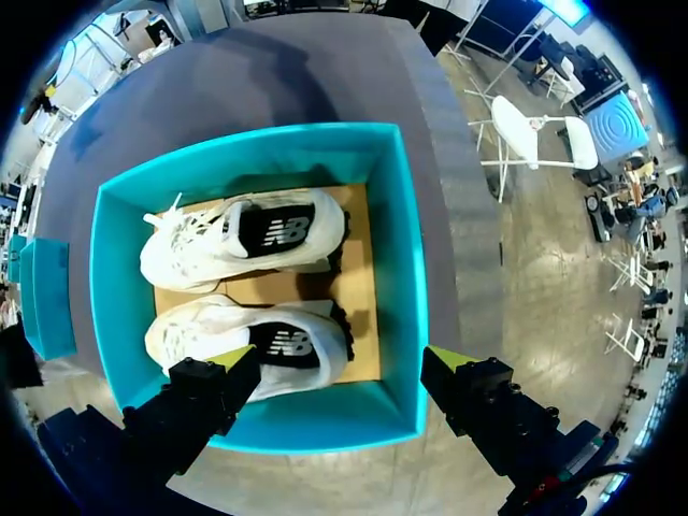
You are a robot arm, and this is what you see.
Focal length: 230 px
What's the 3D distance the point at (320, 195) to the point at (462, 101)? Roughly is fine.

About 187cm

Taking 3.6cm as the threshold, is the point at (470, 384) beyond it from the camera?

Yes

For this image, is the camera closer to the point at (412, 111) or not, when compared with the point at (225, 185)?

No

